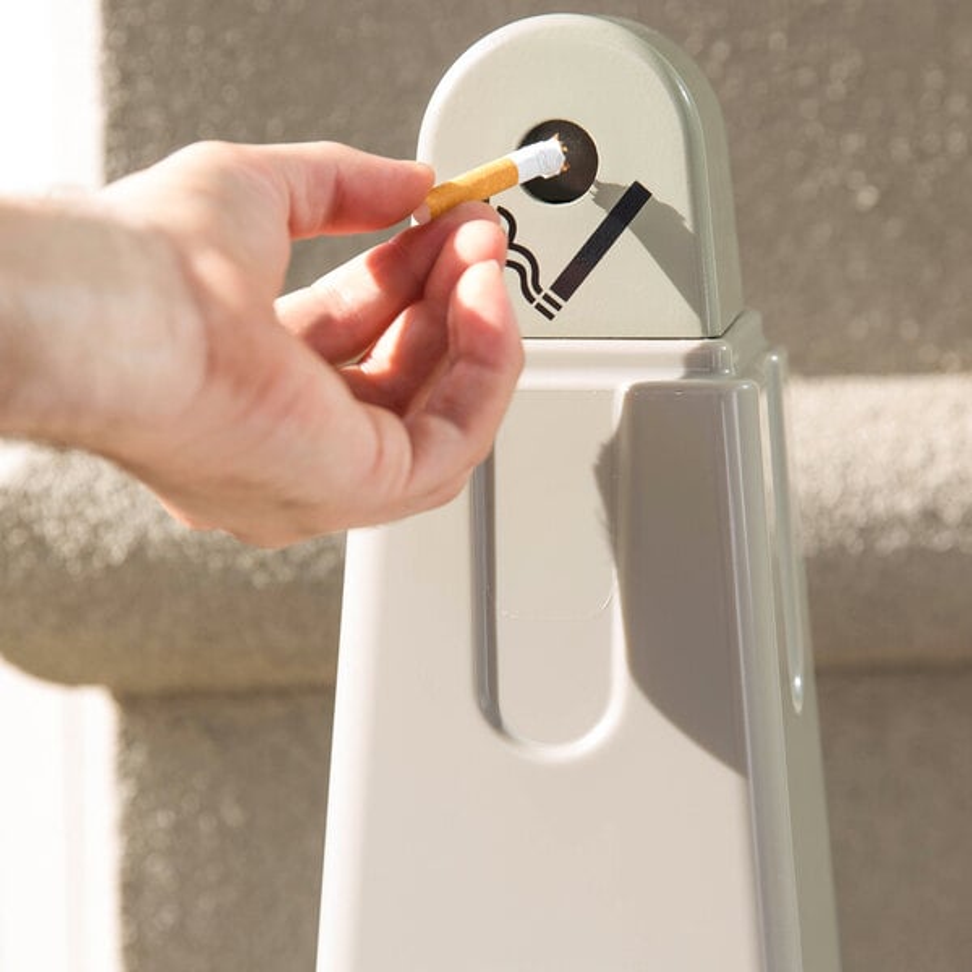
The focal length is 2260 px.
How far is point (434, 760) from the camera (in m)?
0.937
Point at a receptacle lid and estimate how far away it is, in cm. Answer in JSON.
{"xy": [632, 187], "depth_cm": 93.0}
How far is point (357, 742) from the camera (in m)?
0.943
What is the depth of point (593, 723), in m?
0.931
